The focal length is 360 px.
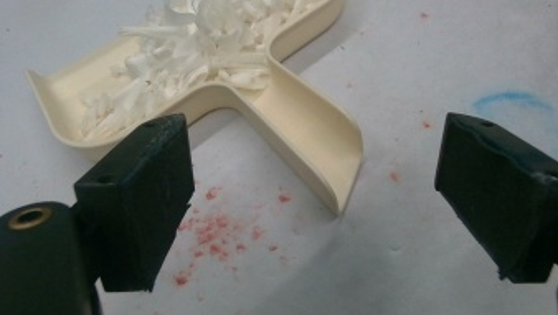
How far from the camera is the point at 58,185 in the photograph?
0.590 ft

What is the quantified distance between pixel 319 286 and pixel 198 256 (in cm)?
4.9

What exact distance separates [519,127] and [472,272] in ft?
0.214

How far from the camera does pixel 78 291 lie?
5.6cm

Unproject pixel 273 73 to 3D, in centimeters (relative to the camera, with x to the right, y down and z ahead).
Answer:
(-0.3, -4.2, 17.8)

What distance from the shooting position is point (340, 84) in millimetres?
174

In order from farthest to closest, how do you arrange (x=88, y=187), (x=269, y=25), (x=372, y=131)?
(x=269, y=25) → (x=372, y=131) → (x=88, y=187)

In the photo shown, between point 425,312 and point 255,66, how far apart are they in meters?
0.137

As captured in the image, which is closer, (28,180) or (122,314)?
(122,314)

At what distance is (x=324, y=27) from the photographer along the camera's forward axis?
0.628ft

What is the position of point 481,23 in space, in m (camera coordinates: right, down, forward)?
(0.102, -0.067, 0.174)

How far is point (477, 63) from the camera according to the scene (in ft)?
0.532

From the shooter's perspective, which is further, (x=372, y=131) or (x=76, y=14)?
(x=76, y=14)

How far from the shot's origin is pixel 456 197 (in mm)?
98

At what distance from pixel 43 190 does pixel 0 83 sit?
106mm

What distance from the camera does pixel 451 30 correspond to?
17.7 cm

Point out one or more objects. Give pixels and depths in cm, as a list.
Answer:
- white scraps [212, 28]: 17.7 cm

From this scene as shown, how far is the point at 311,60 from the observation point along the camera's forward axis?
187 millimetres
